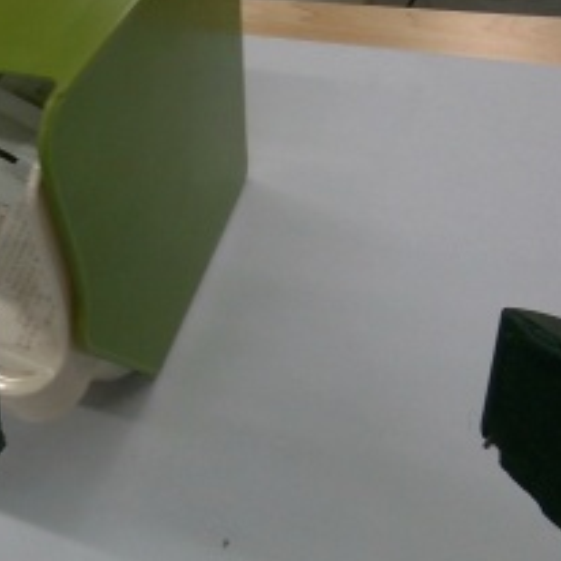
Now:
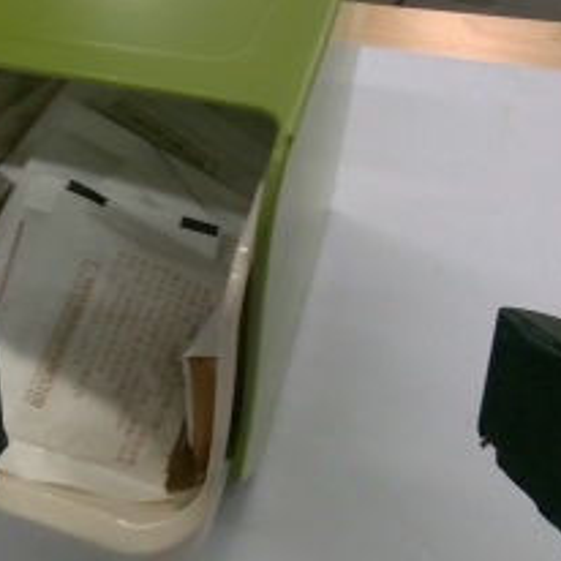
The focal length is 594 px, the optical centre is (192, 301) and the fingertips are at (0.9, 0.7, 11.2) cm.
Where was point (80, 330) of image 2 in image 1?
out of view
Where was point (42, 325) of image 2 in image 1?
out of view
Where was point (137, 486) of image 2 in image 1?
[30, 364]
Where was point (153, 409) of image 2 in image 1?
[45, 310]
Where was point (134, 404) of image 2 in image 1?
[30, 305]
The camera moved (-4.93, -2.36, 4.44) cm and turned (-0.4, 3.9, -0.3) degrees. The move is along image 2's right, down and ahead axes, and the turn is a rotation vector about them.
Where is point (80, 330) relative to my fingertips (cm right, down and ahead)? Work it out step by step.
Same point in image 1: out of view, so can't triangulate
Estimated depth ~ 13.0 cm
Right of the camera = (x - centre x) * depth / focal length = (80 - 192) * 13.0 / 594 = -2.5 cm
Down from the camera = (y - centre y) * depth / focal length = (330 - 301) * 13.0 / 594 = 0.6 cm
From the fingertips = (right, down, depth) - fingertips = (-2.5, 0.6, 13.0) - (0.9, 0.7, 11.2) = (-3.4, -0.1, 1.8) cm
Between the fingers? no
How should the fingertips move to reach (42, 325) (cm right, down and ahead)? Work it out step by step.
Same point in image 1: out of view, so can't triangulate
Estimated depth ~ 13.1 cm
Right of the camera = (x - centre x) * depth / focal length = (42 - 192) * 13.1 / 594 = -3.3 cm
Down from the camera = (y - centre y) * depth / focal length = (325 - 301) * 13.1 / 594 = 0.5 cm
From the fingertips = (right, down, depth) - fingertips = (-3.3, 0.5, 13.1) - (0.9, 0.7, 11.2) = (-4.2, -0.2, 1.9) cm
Between the fingers? no
